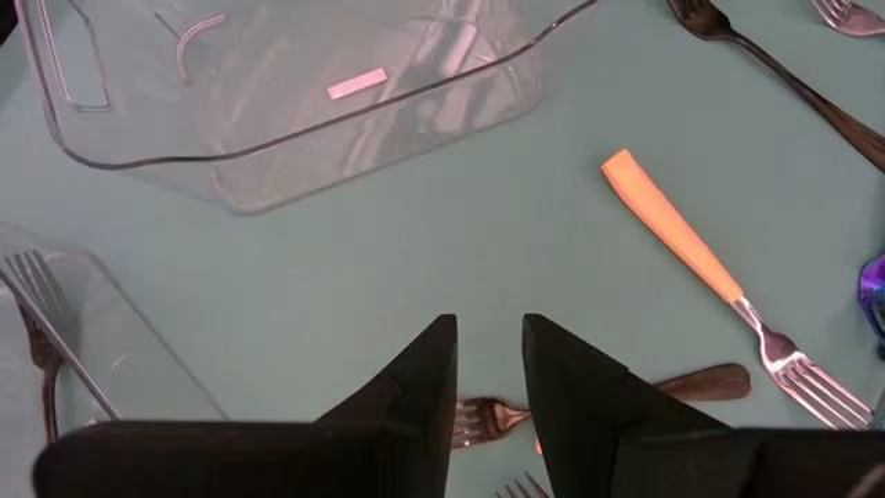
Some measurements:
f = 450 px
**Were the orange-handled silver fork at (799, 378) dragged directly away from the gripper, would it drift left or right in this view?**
right

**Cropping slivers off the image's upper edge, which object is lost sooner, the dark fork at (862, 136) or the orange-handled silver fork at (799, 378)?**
the dark fork

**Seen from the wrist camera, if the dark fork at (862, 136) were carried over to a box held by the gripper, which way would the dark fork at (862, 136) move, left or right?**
left

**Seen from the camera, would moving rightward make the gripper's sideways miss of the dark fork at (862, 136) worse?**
no

